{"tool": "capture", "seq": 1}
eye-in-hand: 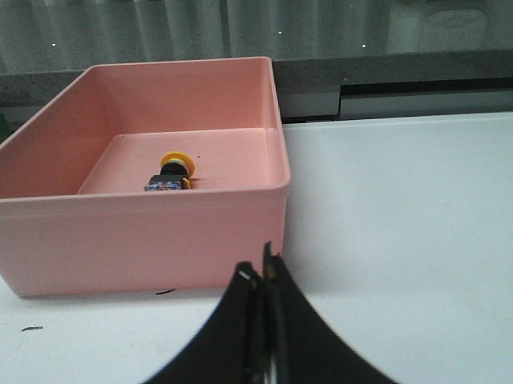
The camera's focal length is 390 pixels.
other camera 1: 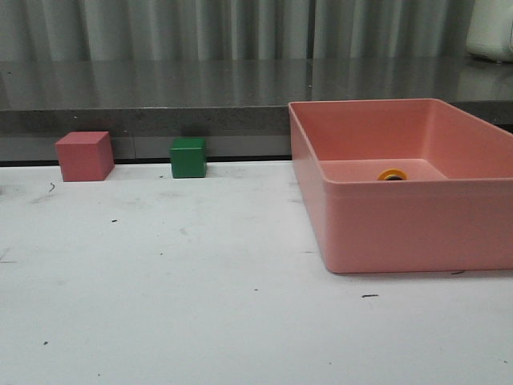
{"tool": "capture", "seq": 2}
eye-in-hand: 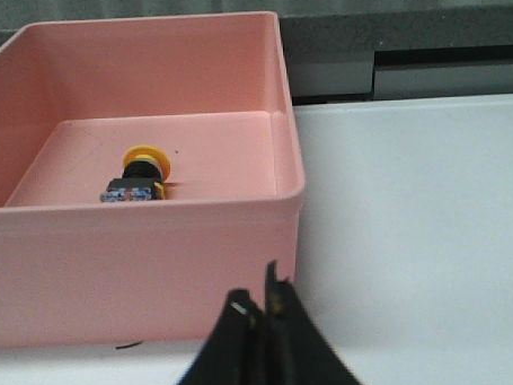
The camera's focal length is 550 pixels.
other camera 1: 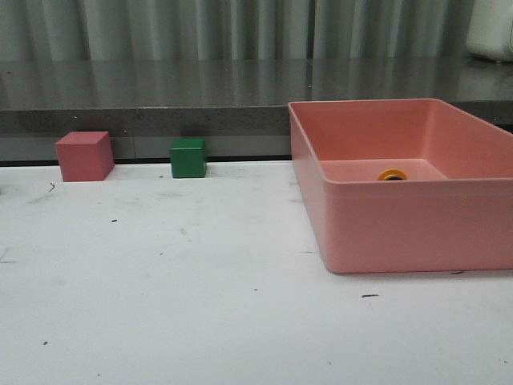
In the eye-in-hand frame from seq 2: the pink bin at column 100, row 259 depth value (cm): 28
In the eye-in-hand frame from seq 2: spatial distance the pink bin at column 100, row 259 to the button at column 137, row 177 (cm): 14
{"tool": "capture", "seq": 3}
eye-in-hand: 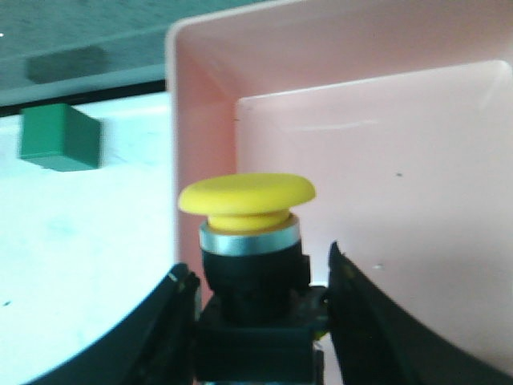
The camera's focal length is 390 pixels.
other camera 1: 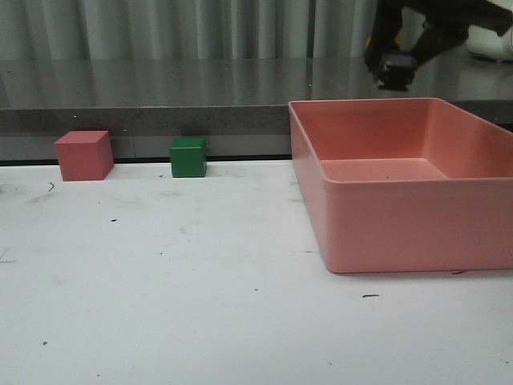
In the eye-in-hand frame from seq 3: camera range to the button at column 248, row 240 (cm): 9
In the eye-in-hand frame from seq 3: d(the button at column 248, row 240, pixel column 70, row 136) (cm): 31
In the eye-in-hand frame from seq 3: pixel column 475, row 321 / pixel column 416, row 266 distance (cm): 5
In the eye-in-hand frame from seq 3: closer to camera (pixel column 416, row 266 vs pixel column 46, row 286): pixel column 416, row 266
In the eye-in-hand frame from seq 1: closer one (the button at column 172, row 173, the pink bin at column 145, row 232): pink bin
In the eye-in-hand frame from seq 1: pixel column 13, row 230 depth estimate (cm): 28
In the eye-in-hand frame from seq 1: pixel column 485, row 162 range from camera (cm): 47
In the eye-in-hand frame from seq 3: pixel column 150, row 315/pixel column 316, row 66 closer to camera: pixel column 150, row 315
